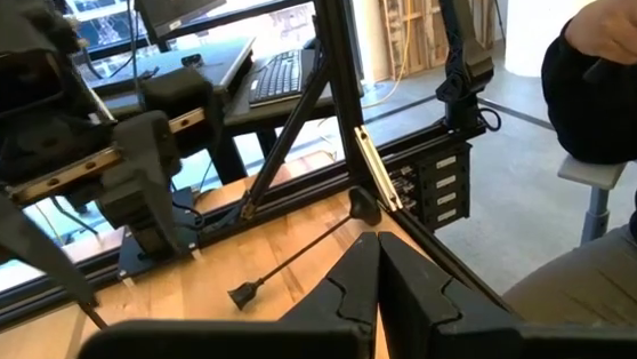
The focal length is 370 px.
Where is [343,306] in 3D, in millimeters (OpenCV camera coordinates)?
(4, 22, 62)

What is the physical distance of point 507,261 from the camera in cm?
150.6

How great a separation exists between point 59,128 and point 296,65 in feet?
3.227

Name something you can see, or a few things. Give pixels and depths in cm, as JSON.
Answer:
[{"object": "seated person", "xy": [627, 110], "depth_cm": 46.8}]

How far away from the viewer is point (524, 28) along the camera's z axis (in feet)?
9.712

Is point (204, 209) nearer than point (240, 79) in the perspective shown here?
Yes

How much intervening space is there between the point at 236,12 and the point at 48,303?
122.37 inches

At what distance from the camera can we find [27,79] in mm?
187

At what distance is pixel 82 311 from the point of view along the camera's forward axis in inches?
22.10

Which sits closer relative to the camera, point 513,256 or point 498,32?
point 513,256

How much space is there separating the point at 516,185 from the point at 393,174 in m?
1.503

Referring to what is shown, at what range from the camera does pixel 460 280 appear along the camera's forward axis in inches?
17.85

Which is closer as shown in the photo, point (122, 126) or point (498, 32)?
point (122, 126)

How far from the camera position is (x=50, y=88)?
0.650ft

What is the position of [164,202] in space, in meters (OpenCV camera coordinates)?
(-0.089, 0.014, 0.219)

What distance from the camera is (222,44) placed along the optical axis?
130.8cm

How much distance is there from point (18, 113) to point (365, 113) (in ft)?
9.638

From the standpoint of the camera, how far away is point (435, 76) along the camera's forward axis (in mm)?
3415
